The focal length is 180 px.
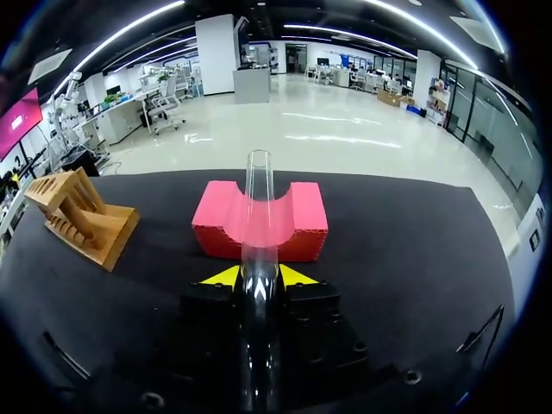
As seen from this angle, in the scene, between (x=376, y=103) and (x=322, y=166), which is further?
(x=376, y=103)

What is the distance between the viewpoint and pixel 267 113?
9.025 ft

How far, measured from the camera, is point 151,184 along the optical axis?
19.3cm

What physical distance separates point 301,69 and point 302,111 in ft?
12.300

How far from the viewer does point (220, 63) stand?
352.7 centimetres

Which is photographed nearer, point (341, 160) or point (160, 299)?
point (160, 299)

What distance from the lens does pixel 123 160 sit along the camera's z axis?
6.282ft

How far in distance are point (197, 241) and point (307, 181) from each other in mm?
122

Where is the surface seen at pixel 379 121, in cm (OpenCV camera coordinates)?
(212.2, -148.8, 267.5)

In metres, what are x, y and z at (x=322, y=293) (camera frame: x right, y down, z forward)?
(0.023, 0.038, 0.065)

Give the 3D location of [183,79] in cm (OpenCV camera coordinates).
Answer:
(-213.4, -317.0, 363.9)

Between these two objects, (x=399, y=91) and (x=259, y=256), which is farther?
(x=399, y=91)

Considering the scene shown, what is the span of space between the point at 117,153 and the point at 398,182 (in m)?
3.242

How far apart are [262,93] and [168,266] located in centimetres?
365.1

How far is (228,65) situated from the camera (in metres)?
3.560

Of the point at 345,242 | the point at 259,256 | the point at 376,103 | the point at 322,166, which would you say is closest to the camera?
the point at 259,256

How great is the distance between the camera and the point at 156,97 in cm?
245.8

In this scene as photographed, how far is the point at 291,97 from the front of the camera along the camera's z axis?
3455 mm

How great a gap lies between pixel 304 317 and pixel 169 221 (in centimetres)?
14.1

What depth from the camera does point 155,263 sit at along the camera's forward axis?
4.71 inches

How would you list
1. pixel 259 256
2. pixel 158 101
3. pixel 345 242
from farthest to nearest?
pixel 158 101, pixel 345 242, pixel 259 256

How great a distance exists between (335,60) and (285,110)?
13.520 feet

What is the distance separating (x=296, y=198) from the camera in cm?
11.5
